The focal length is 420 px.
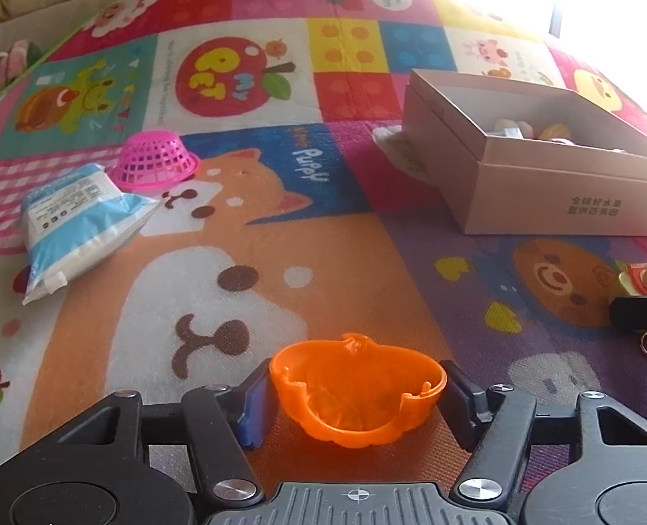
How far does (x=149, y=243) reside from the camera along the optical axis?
0.252 m

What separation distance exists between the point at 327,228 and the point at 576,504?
22.6 cm

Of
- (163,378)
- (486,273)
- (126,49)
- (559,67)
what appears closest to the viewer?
(163,378)

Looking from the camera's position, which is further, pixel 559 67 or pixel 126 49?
pixel 559 67

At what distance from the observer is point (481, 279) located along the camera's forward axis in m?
0.222

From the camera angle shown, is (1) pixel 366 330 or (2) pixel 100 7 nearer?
(1) pixel 366 330

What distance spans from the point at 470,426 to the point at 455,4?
659 mm

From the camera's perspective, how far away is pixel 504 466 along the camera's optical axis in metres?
0.065

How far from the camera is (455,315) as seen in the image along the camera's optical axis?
20.0cm

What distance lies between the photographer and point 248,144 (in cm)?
37.7

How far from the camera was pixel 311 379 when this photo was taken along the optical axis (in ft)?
0.449

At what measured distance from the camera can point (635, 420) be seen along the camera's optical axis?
0.070m

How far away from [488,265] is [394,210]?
0.078 m

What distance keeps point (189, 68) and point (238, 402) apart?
46.5 centimetres

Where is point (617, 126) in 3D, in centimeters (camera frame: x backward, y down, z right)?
(-31.2, -13.4, 28.0)

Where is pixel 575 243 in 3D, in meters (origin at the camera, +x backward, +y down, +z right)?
(-0.254, -0.014, 0.176)

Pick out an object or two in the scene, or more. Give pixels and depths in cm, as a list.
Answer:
- orange cup (356, 391): 13.7 cm

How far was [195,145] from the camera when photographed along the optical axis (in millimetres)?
382
